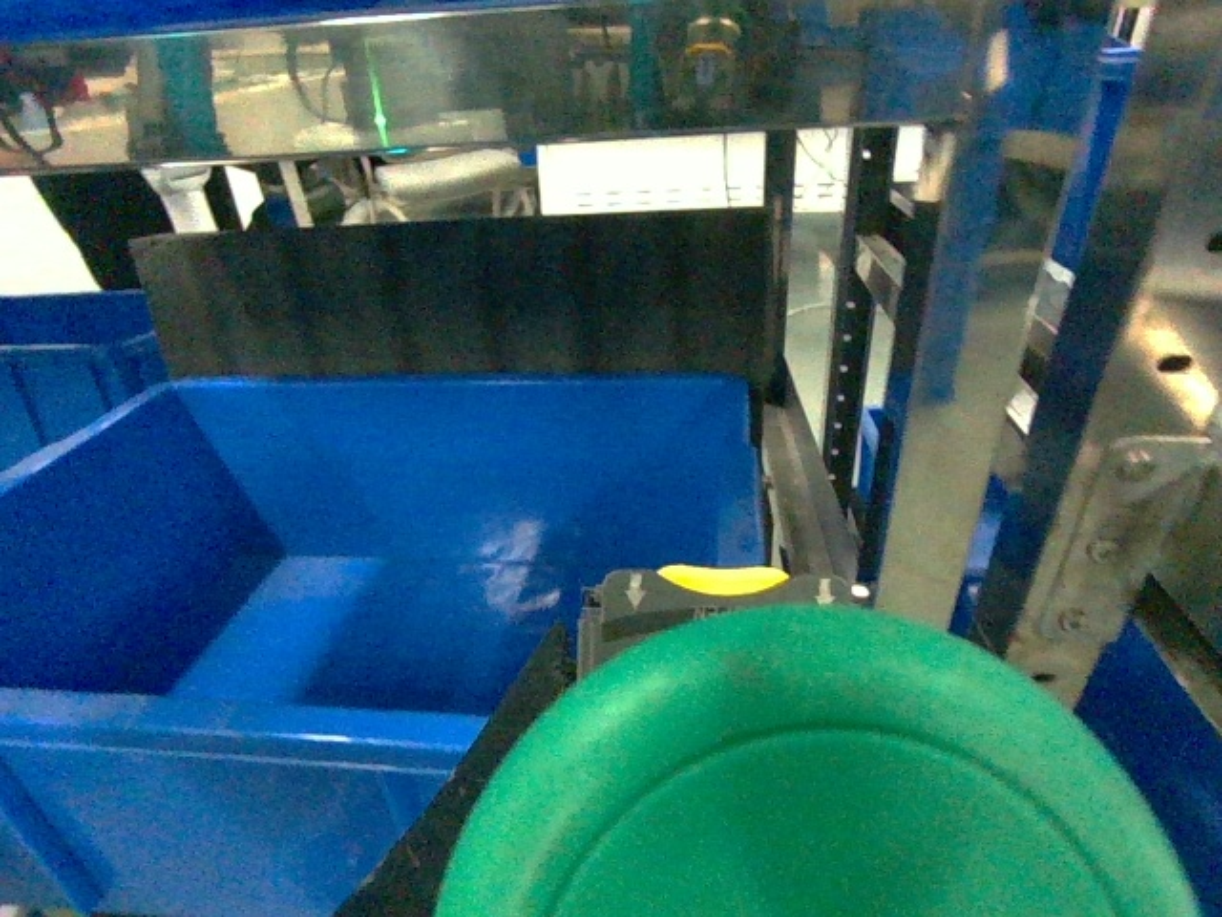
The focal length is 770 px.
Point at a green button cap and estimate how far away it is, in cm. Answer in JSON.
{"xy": [821, 784], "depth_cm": 6.4}
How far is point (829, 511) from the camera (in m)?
0.650
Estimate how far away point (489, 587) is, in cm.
62.0
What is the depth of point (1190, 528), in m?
0.338
